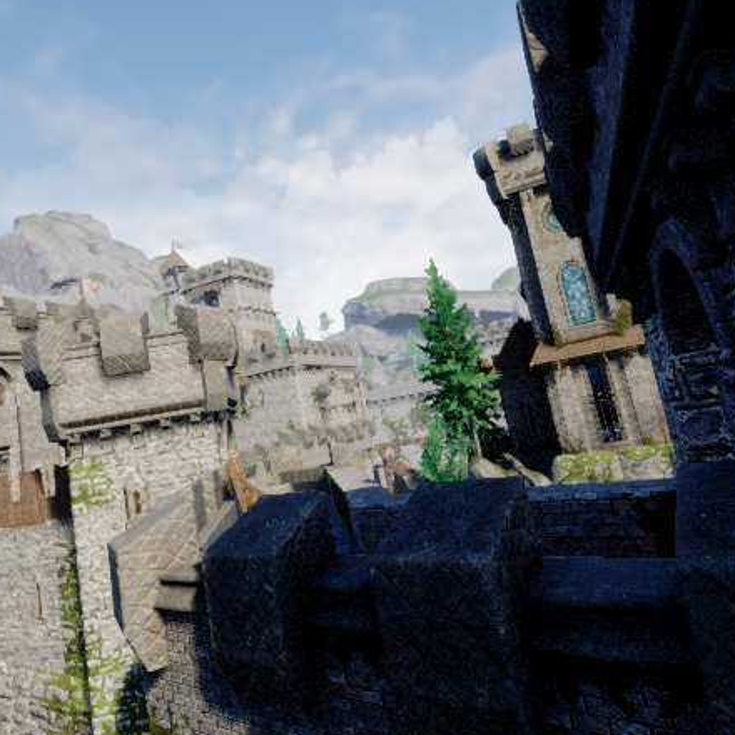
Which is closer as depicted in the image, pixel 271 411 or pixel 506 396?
pixel 506 396

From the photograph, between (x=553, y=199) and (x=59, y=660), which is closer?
(x=553, y=199)

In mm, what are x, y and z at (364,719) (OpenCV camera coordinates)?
(-37, 3969, 6393)

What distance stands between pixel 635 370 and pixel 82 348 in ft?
93.0

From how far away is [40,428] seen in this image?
29737 mm

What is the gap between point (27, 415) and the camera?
29.1 m

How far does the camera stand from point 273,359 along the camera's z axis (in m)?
70.6

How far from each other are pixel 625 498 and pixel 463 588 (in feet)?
15.1

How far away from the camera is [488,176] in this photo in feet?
112

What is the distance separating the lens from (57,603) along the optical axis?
21077 millimetres

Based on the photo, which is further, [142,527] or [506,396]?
[506,396]

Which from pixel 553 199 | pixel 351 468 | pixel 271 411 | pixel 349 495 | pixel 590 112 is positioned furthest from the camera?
pixel 271 411

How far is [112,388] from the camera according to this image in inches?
715

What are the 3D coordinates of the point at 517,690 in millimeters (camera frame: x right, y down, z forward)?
(1277, 2753, 4839)

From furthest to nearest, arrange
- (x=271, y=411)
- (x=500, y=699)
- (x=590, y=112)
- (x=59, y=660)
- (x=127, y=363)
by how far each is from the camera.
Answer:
(x=271, y=411) → (x=59, y=660) → (x=127, y=363) → (x=590, y=112) → (x=500, y=699)

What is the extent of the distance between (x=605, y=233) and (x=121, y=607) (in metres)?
9.17

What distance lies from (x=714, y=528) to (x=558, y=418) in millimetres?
30061

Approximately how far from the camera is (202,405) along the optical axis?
61.0ft

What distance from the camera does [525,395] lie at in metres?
36.4

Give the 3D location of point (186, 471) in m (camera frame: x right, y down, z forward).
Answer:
(-6.30, 3.56, 18.71)

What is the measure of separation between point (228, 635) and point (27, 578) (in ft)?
63.9

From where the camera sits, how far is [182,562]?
8.88 metres

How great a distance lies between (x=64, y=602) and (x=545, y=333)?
1105 inches
